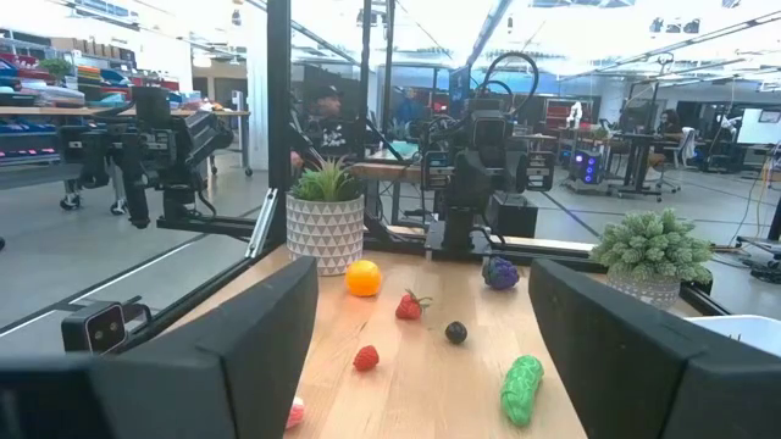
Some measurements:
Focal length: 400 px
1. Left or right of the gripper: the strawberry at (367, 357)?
Left
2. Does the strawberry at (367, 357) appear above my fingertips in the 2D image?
No
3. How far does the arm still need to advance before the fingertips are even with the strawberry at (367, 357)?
24.0 cm
